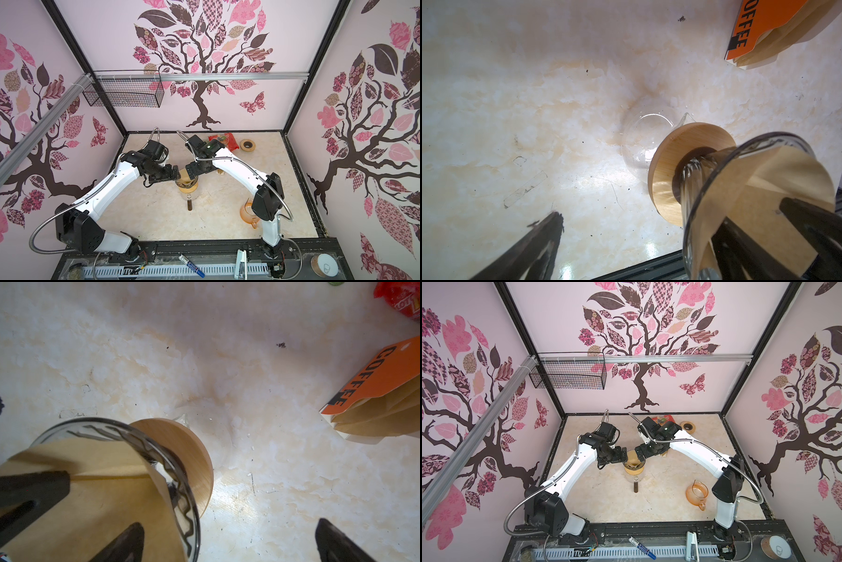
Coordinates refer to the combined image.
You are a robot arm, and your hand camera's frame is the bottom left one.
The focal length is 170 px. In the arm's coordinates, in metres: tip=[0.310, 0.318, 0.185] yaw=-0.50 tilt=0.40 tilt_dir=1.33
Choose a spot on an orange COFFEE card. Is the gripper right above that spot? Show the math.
Orange COFFEE card: pixel (407, 364)
Going straight down, the gripper lands at: (239, 455)
Error right in the picture ≈ 0.161 m
Error up in the picture ≈ 0.101 m
Picture right, in the arm's axes = (cos(yaw), sin(yaw)) = (cos(-0.50), sin(-0.50)) = (0.878, -0.479)
Picture up, in the arm's axes = (-sin(yaw), cos(yaw)) = (0.479, 0.878)
Move = error right · picture right + error up · picture up = 0.161 · (0.878, -0.479) + 0.101 · (0.479, 0.878) = (0.190, 0.012) m
New position = tip + move = (0.310, 0.318) + (0.190, 0.012) = (0.500, 0.330) m
Distance to move = √(0.190² + 0.012²) = 0.190 m
Lined up (within 0.02 m)? 0.190 ≥ 0.02, so no
